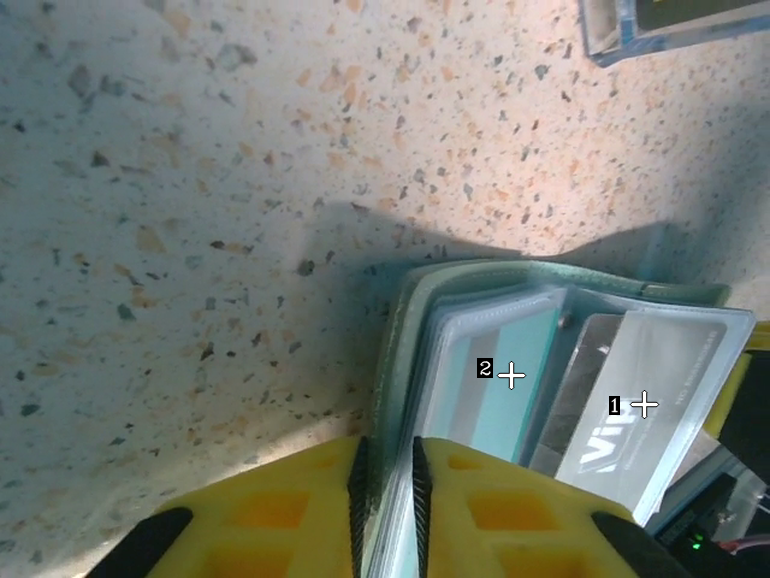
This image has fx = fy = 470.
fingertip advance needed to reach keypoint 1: 3.9 centimetres.
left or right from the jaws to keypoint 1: Right.
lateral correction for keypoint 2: Right.
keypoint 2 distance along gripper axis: 3.0 centimetres.
